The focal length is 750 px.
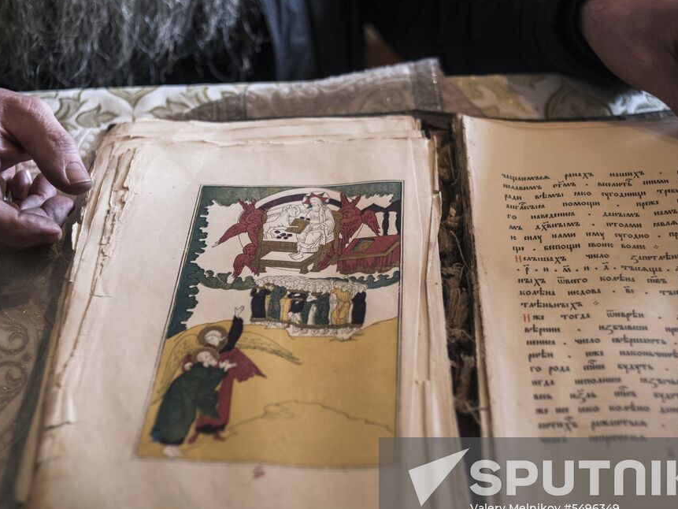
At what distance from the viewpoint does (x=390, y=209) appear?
52 cm

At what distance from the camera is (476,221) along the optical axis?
0.51 metres

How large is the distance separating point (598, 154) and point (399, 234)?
0.17m

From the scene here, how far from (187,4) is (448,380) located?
65 cm

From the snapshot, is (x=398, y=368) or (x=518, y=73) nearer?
(x=398, y=368)

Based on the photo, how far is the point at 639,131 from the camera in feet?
1.90

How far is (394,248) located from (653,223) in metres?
0.18

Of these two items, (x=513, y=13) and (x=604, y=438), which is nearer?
(x=604, y=438)

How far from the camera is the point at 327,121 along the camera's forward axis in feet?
2.00

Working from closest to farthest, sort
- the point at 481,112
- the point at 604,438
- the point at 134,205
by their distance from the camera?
the point at 604,438
the point at 134,205
the point at 481,112

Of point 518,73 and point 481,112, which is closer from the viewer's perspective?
point 481,112

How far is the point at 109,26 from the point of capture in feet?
2.89

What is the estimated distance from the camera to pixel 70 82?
901mm

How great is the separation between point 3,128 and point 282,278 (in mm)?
271

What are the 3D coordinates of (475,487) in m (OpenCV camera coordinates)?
(0.07, 0.12, 0.39)

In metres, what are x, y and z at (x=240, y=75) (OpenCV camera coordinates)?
(-0.13, -0.24, 1.00)

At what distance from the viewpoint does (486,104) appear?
65cm

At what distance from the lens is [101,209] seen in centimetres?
54

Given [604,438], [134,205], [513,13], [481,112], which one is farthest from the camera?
[513,13]

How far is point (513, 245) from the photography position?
1.63 ft

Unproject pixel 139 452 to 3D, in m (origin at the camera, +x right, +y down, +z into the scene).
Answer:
(-0.11, 0.10, 0.40)

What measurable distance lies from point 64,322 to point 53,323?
3 centimetres

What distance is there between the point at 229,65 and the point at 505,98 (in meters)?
0.46
